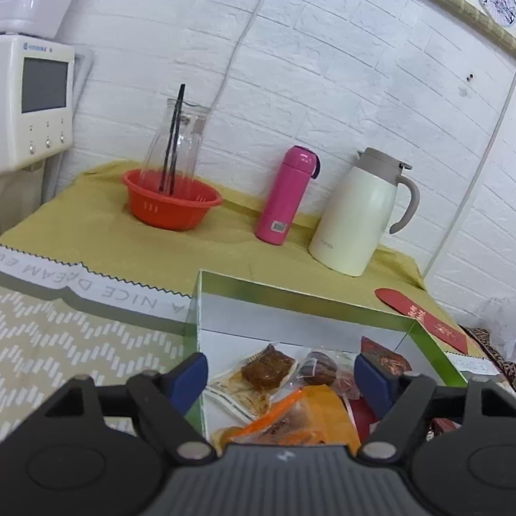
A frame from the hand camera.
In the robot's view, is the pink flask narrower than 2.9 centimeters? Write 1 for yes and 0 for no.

0

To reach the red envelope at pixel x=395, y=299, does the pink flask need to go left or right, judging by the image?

right

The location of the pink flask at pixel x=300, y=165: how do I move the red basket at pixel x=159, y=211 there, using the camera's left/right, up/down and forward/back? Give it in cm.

22.3 to the right, 10.7 up and 10.7 forward

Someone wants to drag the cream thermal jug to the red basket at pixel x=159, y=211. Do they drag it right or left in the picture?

left

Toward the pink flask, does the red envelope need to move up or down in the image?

up

